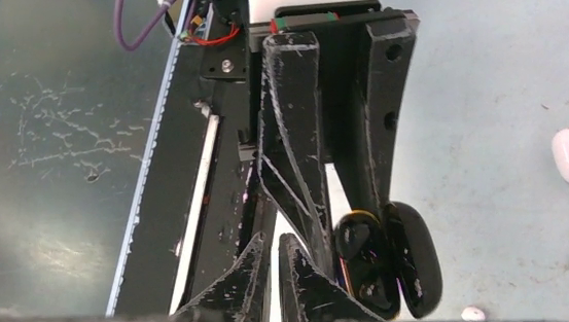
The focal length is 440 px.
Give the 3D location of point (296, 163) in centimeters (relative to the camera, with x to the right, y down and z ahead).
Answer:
(0.6, 0.1, 20.5)

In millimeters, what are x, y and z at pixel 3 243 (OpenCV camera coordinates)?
(-326, 95, 498)

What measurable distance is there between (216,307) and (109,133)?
48.1cm

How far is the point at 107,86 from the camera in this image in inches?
21.56

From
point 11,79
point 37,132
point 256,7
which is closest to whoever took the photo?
point 256,7

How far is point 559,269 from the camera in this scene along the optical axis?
37.8 cm

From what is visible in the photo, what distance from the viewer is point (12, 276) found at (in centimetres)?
48.0

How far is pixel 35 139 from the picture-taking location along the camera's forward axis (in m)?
0.54

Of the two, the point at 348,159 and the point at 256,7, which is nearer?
the point at 256,7

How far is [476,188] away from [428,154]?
2.16 inches

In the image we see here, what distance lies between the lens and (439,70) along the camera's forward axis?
46.8 cm

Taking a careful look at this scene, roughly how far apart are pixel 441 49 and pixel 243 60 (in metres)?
0.21

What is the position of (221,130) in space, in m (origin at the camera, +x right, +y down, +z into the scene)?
(-0.070, -0.034, 0.493)

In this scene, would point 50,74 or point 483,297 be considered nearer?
point 483,297

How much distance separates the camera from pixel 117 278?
1.488ft

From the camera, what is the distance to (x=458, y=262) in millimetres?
396

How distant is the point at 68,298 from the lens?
457mm

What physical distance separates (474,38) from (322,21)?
0.34 metres

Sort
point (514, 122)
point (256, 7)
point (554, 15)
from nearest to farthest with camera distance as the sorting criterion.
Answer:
1. point (256, 7)
2. point (514, 122)
3. point (554, 15)

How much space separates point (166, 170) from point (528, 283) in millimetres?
371

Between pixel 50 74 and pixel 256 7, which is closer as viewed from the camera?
pixel 256 7

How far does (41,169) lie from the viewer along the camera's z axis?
524 millimetres

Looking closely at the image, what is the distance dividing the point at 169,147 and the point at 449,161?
296 millimetres
